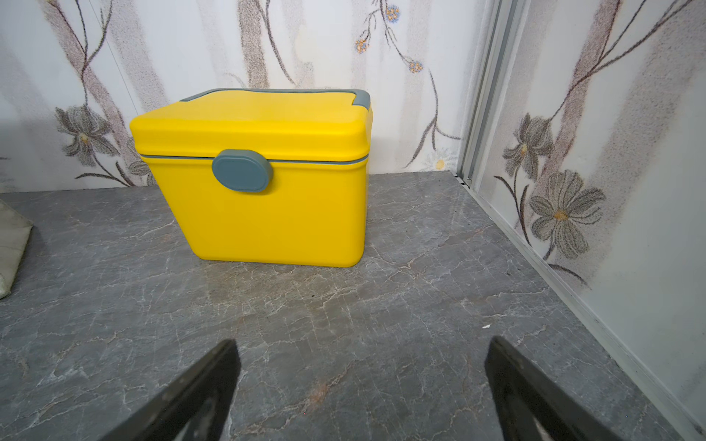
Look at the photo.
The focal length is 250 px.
The forward distance from the fingertips along the tool axis to the closed yellow lidded box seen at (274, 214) is 15cm.
To grasp the closed yellow lidded box, the jaws have to slide left.
